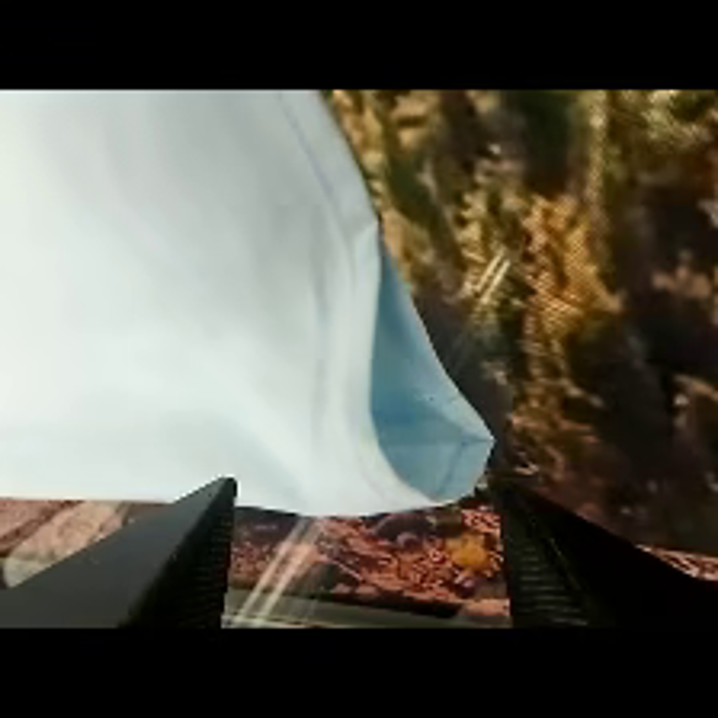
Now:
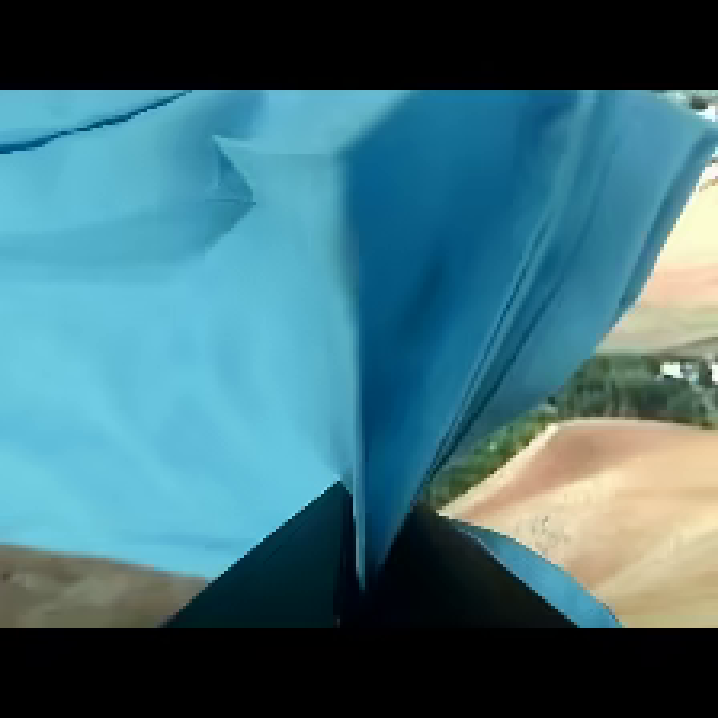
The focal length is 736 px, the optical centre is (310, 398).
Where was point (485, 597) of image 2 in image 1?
on the gripper
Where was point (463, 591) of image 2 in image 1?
on the gripper
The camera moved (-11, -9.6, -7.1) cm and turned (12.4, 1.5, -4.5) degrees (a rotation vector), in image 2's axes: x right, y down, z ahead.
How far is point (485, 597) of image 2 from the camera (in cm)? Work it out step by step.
Same point in image 1: it moves with the camera, so can't triangulate
Depth ≈ 11.2 cm
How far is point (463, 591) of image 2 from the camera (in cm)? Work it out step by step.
Same point in image 1: it moves with the camera, so can't triangulate
Depth ≈ 11.4 cm
